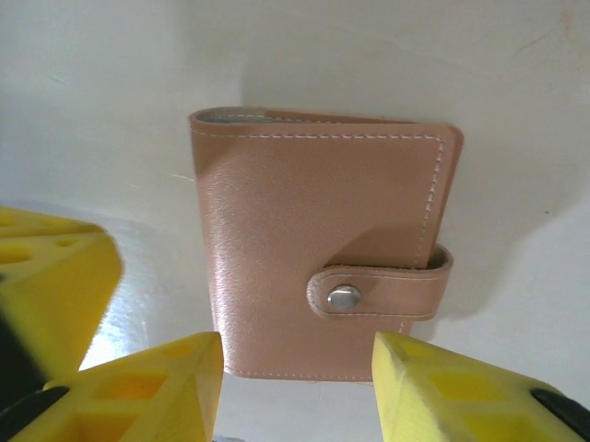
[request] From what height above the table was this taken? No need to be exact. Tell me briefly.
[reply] It's 11 centimeters up.
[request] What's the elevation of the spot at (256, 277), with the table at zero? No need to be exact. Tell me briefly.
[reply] Its height is 2 centimeters.
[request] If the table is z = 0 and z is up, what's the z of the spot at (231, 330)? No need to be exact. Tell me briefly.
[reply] Its height is 2 centimeters.
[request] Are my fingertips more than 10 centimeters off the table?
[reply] No.
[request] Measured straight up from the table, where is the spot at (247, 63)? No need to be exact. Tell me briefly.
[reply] Its height is 0 centimeters.
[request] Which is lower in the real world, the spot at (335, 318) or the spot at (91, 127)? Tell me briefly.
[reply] The spot at (91, 127) is lower.
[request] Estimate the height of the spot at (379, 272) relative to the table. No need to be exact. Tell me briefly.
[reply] It's 2 centimeters up.
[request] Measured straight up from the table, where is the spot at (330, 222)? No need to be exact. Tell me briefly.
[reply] Its height is 2 centimeters.
